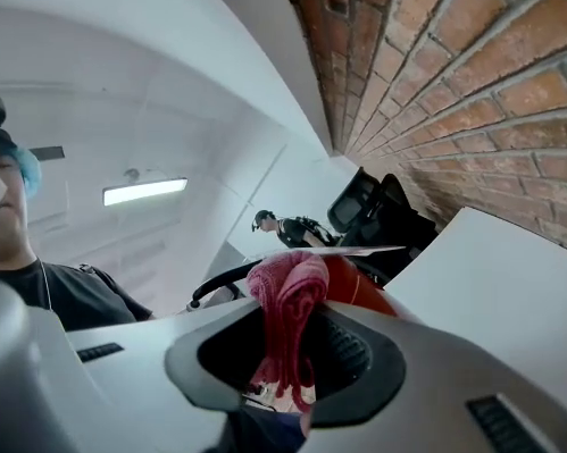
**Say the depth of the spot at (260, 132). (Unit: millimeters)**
I'd say 2604 millimeters.

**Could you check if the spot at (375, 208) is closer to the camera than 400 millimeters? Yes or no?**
no

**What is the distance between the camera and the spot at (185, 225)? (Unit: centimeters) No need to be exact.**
The depth is 329 centimeters.

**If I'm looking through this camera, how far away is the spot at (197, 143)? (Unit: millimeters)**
Depth: 2350 millimeters.

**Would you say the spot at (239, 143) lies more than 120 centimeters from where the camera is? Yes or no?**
yes

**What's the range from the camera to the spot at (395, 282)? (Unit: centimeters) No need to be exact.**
The camera is 61 centimeters from the spot at (395, 282).

